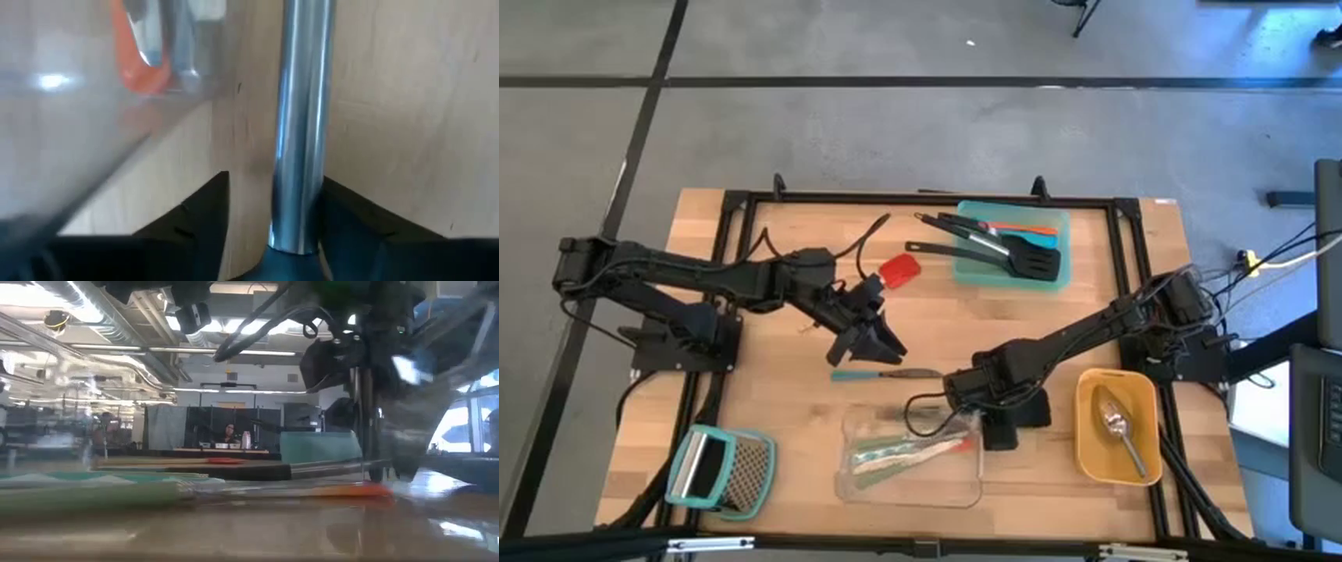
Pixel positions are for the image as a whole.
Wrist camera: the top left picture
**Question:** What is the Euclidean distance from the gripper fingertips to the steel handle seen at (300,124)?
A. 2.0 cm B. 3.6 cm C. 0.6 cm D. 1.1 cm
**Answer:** B.

